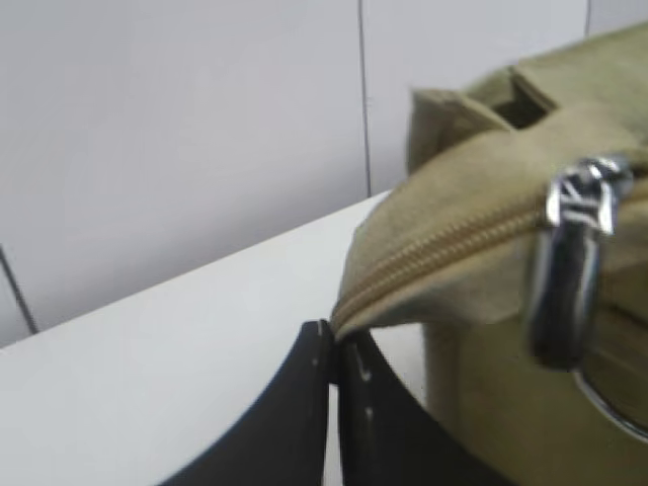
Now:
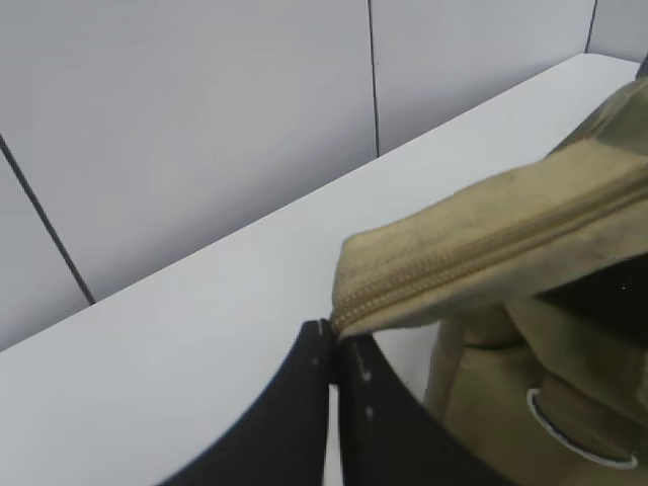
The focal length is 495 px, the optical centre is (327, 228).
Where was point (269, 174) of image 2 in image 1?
[251, 202]
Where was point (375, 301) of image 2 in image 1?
moved
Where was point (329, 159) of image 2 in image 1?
[316, 195]
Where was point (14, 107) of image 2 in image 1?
out of view
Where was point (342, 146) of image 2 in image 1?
[330, 182]
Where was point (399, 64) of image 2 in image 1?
[391, 103]
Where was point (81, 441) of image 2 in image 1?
out of view
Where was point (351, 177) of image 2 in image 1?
[340, 210]
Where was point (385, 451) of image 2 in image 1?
on the gripper
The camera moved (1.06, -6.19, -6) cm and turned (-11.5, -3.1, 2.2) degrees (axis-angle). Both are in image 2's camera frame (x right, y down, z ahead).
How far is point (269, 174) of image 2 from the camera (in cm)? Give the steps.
Match in image 1: (251, 202)
Lens distortion: small
Corrected for the turn = (251, 202) rotated by (11.5, 3.1, -2.2) degrees = (273, 103)
Shift in y = 103 − 174 = -71 px
Pixels from centre = 103 − 228 = -125 px
Depth = (focal length × move down − pixels from centre × move ahead) ÷ shift = (495 × (-6.19) − (-125) × (-6)) ÷ (-71) = (-3064.05 − 750) ÷ (-71) = -3814.05 ÷ (-71) = 53.7 cm
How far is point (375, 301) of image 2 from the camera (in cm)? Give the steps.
Match in image 1: it moved, so can't triangulate
Depth ≈ 10.5 cm
